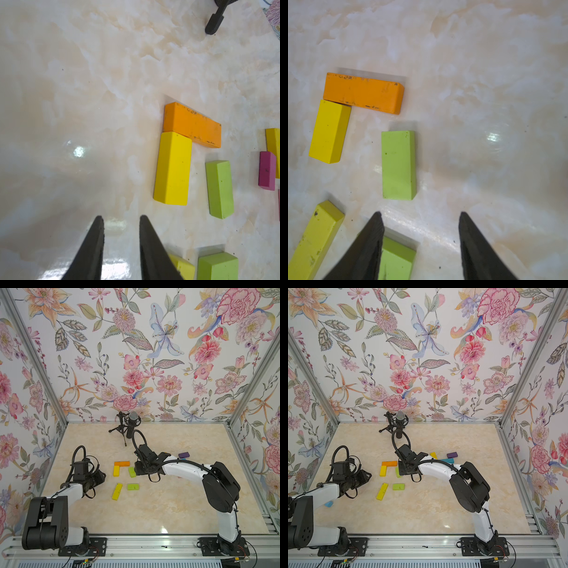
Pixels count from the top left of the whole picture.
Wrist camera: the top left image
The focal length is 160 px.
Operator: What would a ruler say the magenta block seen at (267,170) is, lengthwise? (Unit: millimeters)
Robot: About 63 mm, I think.
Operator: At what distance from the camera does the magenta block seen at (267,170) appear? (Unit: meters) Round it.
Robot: It's about 0.27 m away.
